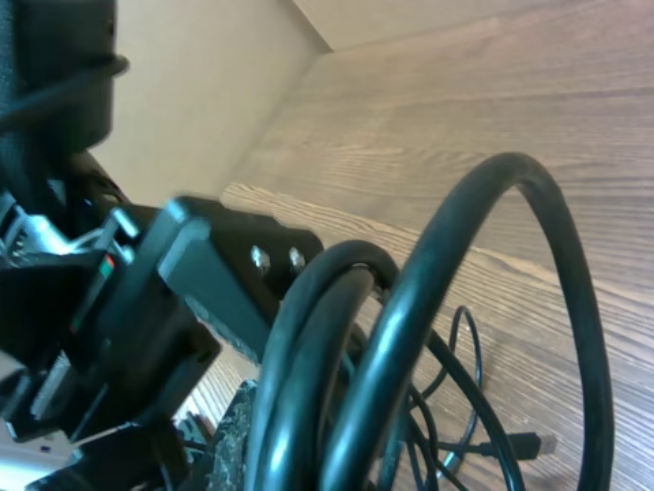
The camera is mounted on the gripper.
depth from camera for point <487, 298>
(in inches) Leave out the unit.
17.6
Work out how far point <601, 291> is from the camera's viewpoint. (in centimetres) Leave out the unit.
38.6
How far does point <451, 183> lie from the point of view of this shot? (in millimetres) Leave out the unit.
560
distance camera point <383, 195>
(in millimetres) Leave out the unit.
631
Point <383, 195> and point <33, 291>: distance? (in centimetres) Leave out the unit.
54.2
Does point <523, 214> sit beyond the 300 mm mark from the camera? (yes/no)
Yes
